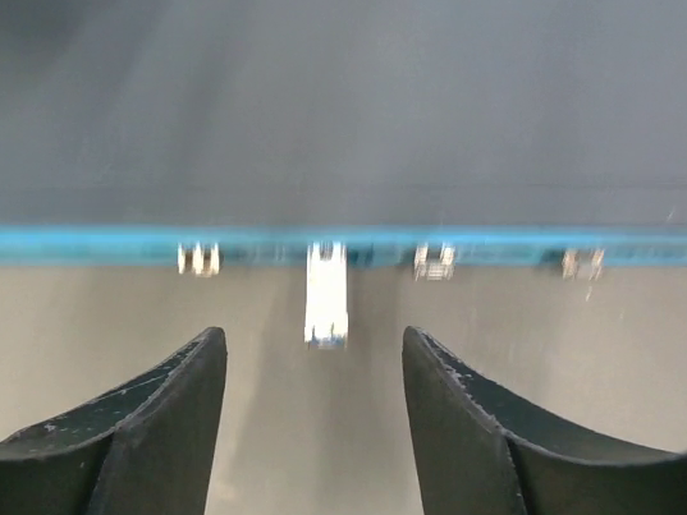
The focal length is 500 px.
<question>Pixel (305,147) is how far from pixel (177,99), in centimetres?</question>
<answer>4.7 centimetres.</answer>
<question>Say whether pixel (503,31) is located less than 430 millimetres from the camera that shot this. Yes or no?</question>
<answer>Yes.</answer>
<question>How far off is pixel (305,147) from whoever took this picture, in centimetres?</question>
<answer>16.5 centimetres.</answer>
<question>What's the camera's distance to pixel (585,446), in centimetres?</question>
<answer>6.7 centimetres.</answer>
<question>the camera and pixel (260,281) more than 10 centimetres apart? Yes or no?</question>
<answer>Yes.</answer>
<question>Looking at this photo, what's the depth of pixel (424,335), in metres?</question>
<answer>0.135 metres.</answer>
